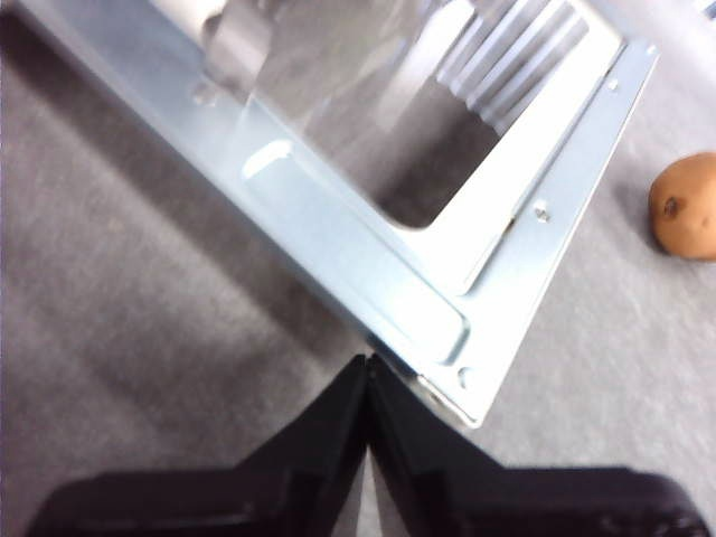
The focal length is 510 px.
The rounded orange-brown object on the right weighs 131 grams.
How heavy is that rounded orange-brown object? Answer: 131 grams
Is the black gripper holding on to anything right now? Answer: Nothing clearly held; its tips are near a metal corner
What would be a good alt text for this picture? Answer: A black gripper reaches toward the corner of a shiny metal frame on a mottled grey surface, with a rounded orange-brown object nearby.
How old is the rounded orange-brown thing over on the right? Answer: I can't tell its age from a photo.
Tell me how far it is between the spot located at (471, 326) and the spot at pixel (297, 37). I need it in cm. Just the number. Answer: 15.7
